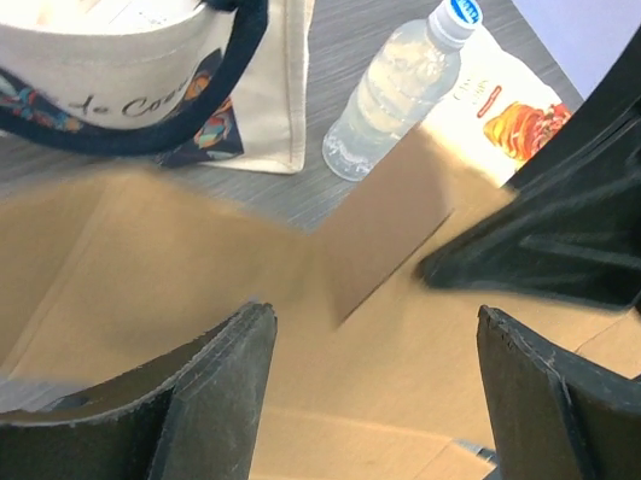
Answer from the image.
How far are the gripper fingertips from the bottle @ (x=414, y=69)? Answer in a sentence.

From the fingertips, the distance to the bottle @ (x=414, y=69) comes to 25 cm.

